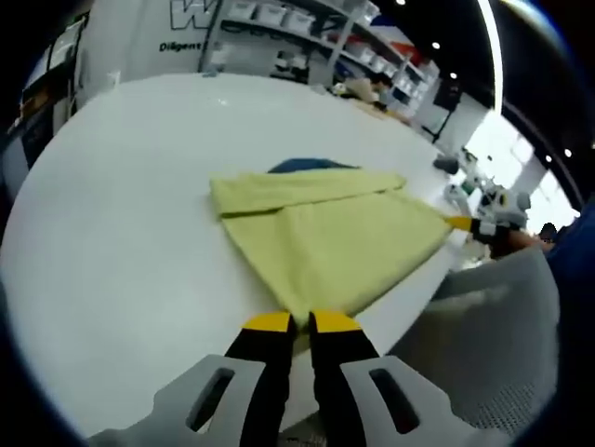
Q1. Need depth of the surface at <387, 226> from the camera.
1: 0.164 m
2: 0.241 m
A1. 2

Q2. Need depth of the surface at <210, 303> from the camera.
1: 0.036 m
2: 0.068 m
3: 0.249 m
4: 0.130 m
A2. 4

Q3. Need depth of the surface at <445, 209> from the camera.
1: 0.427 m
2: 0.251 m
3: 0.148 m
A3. 1

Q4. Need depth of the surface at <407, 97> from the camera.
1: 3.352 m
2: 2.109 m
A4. 1

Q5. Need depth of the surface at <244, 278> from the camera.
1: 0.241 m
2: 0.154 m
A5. 2

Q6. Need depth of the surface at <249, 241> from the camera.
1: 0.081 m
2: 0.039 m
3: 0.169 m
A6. 3

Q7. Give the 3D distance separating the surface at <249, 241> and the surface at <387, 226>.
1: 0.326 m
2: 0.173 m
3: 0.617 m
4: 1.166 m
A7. 2

